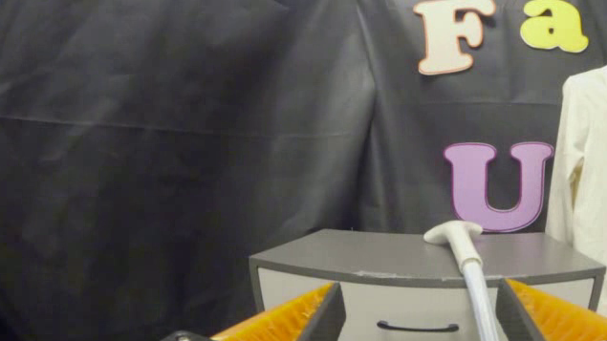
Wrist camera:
Which one is more in the foreground, the cabinet at (381, 258) or pixel (465, 15)? -> the cabinet at (381, 258)
Camera-wise, pixel (605, 56) or pixel (424, 339), which is closer? -> pixel (424, 339)
Need depth of pixel (426, 253) from the camera. Give it in cm. -> about 48.9 centimetres
which is nearer, pixel (512, 142) or pixel (213, 16) -> pixel (213, 16)
How far does pixel (368, 32) lie from the point of view of this shot in cm? -> about 92.3 centimetres
